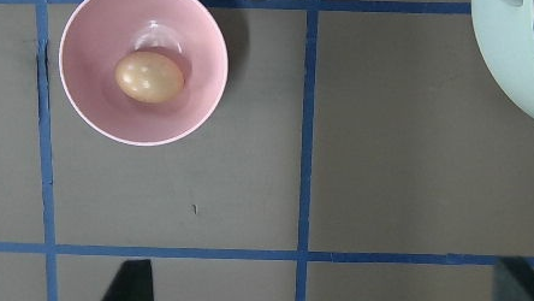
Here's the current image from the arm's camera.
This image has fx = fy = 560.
[request] How far should the hand move laterally to line up with the egg at (149, 77)?
1) 11.8 centimetres to the right
2) 11.8 centimetres to the left
[reply] 2) 11.8 centimetres to the left
[request] Would a 20 centimetres advance of the TCP along its approach vector fall short of the egg at (149, 77)?
1) No
2) Yes
[reply] 2) Yes
